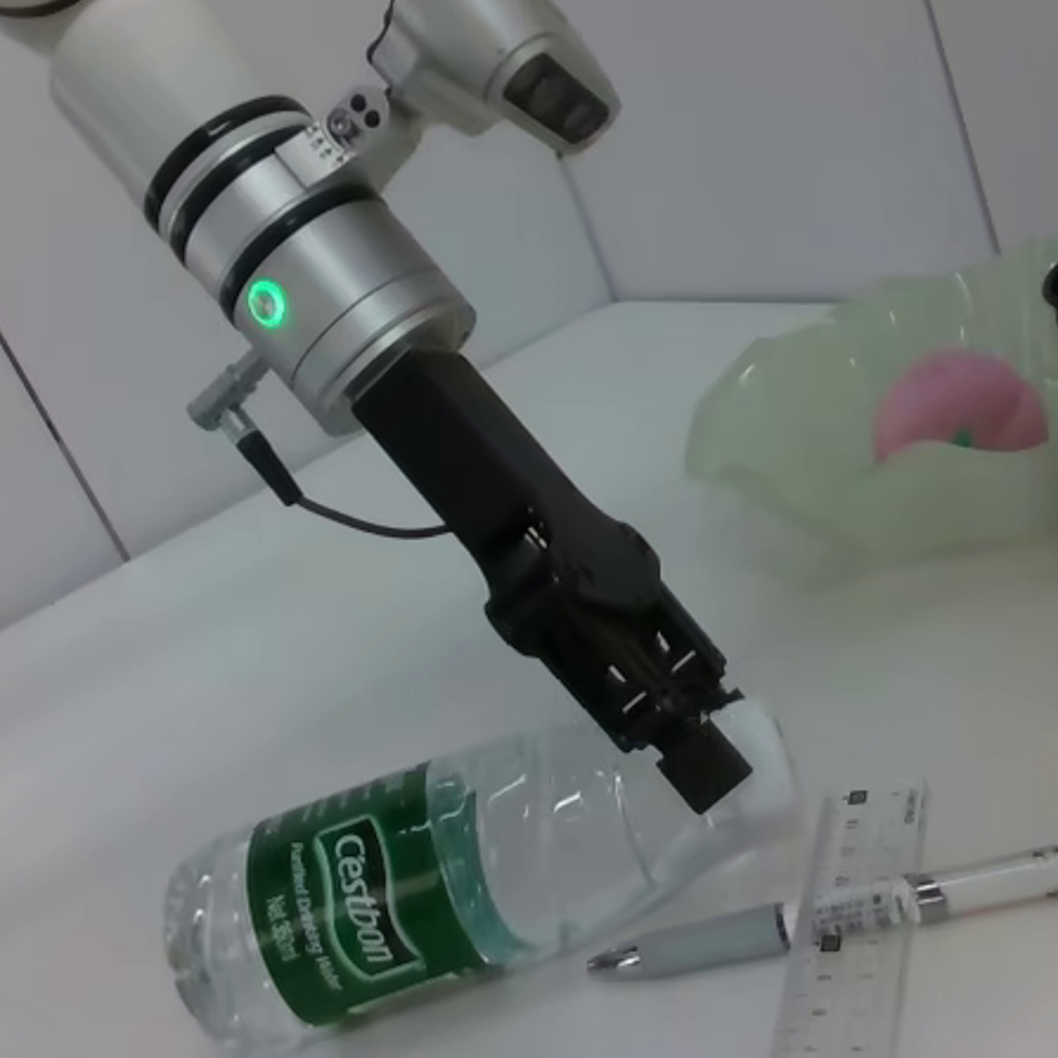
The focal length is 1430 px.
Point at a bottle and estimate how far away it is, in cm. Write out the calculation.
Location: (446, 874)
Edges: (442, 758), (516, 970)
Size in pixels = √((516 − 442)² + (970 − 758)²) = 225 px
Actual size ≈ 6.2 cm
Distance = focal length × actual size / size in pixels = 1430 × 6.2 / 225 = 39.4 cm
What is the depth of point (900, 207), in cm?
78.9
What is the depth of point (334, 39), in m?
0.965
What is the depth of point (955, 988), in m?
0.340
